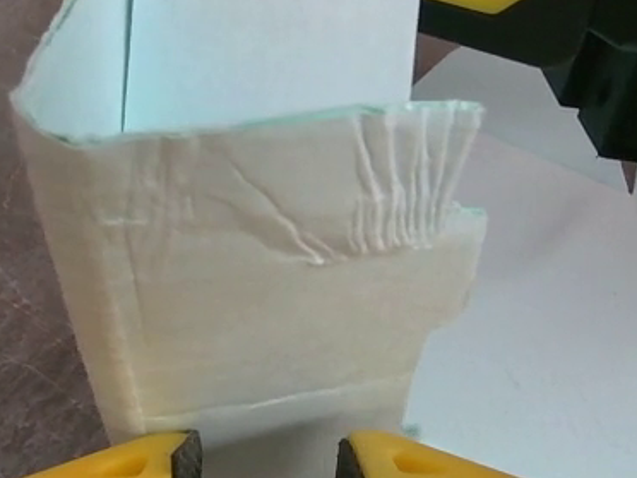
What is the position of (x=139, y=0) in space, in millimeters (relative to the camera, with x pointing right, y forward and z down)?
(-22, 80, -29)

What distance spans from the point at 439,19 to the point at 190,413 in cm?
7.3

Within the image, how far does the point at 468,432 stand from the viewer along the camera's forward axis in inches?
7.26

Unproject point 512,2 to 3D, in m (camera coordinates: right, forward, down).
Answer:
(0.030, 0.105, -0.037)

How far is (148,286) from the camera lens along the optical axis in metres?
0.072

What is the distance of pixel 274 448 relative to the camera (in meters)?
0.099

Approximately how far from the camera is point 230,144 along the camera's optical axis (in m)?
0.064

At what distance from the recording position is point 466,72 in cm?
28.3

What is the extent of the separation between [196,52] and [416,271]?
3.9 cm

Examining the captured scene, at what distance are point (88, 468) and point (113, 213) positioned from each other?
1.23 inches

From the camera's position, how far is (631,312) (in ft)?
0.764

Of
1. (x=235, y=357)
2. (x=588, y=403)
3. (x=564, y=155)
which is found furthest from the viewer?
(x=564, y=155)

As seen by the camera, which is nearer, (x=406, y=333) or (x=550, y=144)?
(x=406, y=333)

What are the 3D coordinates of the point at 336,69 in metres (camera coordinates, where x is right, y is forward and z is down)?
(0.002, 0.087, -0.022)

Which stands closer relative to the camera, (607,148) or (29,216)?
(607,148)

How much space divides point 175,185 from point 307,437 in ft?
0.162

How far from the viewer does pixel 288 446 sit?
0.325ft

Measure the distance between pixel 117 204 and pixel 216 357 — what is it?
0.026 metres

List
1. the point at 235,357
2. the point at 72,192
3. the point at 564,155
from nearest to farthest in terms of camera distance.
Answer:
the point at 72,192 < the point at 235,357 < the point at 564,155

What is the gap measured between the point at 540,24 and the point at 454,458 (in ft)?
0.218

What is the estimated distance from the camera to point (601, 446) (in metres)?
0.197

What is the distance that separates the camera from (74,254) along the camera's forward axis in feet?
0.224

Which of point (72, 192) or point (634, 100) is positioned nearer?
point (72, 192)
